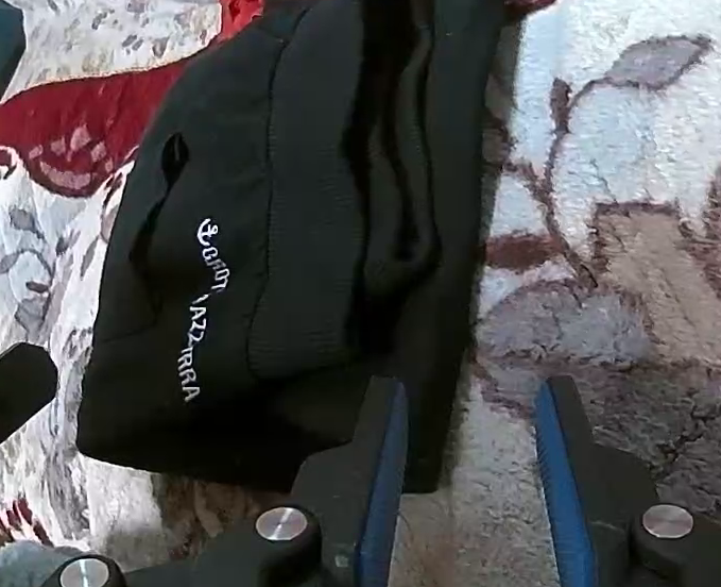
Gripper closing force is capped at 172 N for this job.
Question: I need the actual distance from the pants at [296, 245] to the surface at [399, 549], not the on-screen one. Give it in cm. Digits only.
Answer: 10

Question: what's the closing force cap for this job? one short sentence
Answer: The closing force is capped at 172 N.

Question: Depth to the pants at [296, 245], please. Give it in cm. Digits only.
Answer: 20

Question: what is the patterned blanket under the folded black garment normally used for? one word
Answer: Warmth

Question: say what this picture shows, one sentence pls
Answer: A folded black garment with white lettering lies on floral fabric, with an open blue-padded gripper in front of it.

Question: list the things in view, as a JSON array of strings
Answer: ["folded black garment with white lettering", "floral blanket", "red patterned fabric", "gripper jaws with blue pads"]

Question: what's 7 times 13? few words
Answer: It's 91

Question: how far away is the surface at [237, 50] from the camera in this shot
Give it in cm. Digits only.
Answer: 24

